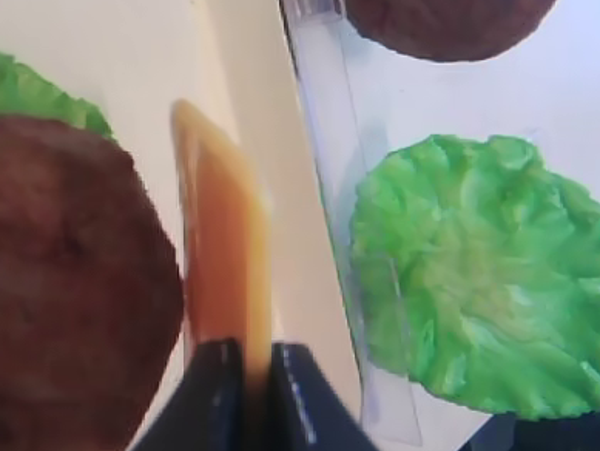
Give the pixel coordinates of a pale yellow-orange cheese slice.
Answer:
[224,250]

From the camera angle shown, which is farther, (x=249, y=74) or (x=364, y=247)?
(x=364, y=247)

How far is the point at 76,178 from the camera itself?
6.65 inches

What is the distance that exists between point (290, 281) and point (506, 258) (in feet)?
0.266

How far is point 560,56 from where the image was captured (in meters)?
0.430

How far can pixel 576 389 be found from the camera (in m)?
0.292

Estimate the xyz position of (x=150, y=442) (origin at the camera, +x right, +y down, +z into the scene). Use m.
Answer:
(-0.017, 0.025, 0.086)

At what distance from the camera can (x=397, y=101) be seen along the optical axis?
33.1cm

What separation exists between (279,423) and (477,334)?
0.225m

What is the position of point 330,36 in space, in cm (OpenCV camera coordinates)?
(1.2, -7.4, 29.4)

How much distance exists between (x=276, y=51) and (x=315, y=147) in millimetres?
56

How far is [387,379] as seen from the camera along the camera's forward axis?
0.989 feet

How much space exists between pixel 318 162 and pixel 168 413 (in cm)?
21.0

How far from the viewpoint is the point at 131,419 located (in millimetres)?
182

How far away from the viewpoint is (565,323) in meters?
0.285

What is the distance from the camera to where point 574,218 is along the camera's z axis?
0.874 feet

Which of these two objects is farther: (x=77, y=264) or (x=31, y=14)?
(x=31, y=14)

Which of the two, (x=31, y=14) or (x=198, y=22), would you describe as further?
(x=198, y=22)
